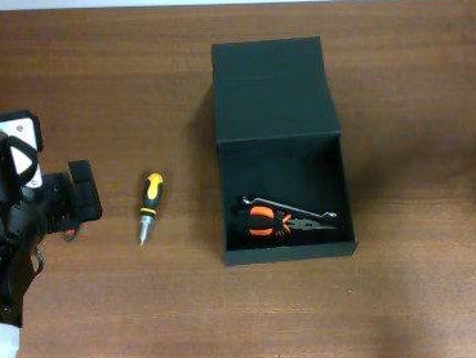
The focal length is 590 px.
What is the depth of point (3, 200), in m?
0.510
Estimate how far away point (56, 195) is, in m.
0.617
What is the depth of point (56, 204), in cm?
62.1
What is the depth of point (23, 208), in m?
0.562
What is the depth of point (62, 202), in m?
0.620
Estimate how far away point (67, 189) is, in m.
0.616
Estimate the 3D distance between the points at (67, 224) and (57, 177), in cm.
5.3
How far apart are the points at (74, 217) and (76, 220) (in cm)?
0.4
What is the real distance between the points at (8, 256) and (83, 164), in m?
0.185
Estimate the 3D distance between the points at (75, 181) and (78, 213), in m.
0.036
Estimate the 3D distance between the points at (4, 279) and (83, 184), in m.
0.195
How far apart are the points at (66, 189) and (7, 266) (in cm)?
16.7
